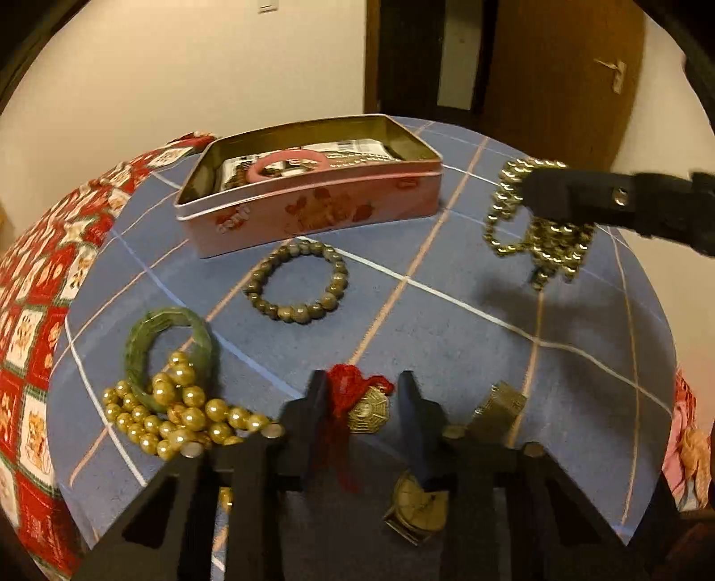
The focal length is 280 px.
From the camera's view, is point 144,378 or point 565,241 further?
point 144,378

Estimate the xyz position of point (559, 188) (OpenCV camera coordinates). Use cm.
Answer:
(6.5, -3.9, 6.6)

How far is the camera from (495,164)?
273 mm

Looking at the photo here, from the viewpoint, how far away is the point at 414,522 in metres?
0.080

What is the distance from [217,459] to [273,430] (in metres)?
0.021

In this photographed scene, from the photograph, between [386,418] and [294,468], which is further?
[386,418]

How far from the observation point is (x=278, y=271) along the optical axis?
17.1 centimetres

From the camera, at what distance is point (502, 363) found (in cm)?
13.1

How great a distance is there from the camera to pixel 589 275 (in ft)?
0.545

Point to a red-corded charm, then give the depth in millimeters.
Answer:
[364,404], 118 millimeters

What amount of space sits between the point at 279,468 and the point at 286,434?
0.54 inches

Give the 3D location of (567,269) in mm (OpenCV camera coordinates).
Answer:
(78, -15, 81)

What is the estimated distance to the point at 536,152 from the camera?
3.256ft

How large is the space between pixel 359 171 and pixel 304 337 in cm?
11.1

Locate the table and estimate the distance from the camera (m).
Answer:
(446, 322), 0.147 m

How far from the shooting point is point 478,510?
46 mm

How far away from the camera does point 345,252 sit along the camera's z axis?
0.181 meters

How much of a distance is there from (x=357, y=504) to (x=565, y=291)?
189 millimetres

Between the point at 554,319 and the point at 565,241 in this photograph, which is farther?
the point at 554,319
